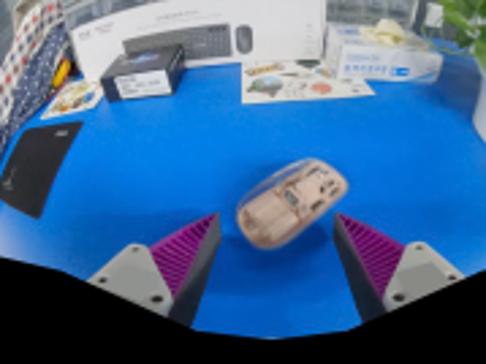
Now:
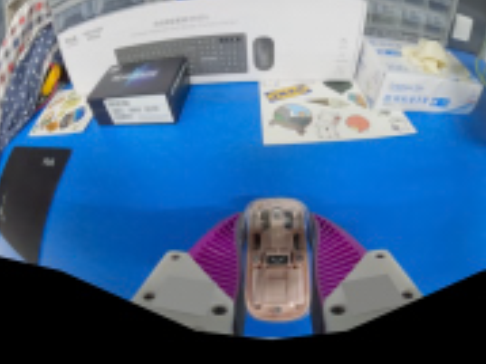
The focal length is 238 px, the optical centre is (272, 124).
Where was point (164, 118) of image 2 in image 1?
[164, 90]
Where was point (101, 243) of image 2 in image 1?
[106, 181]
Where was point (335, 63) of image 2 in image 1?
[303, 45]
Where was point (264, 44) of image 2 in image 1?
[244, 32]
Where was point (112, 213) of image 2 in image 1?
[118, 159]
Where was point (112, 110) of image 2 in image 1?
[121, 86]
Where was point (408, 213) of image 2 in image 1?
[363, 150]
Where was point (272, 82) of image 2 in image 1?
[252, 63]
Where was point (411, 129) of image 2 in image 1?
[369, 91]
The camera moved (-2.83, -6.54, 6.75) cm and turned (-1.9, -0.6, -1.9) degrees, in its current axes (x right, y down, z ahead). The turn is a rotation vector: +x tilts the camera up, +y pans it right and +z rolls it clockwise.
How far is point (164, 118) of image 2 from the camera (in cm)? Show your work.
In image 1: (164, 90)
Lens distortion: too large to triangulate
Depth ≈ 29.4 cm
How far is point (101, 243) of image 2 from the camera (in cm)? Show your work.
In image 1: (106, 181)
Lens distortion: too large to triangulate
Depth ≈ 17.0 cm
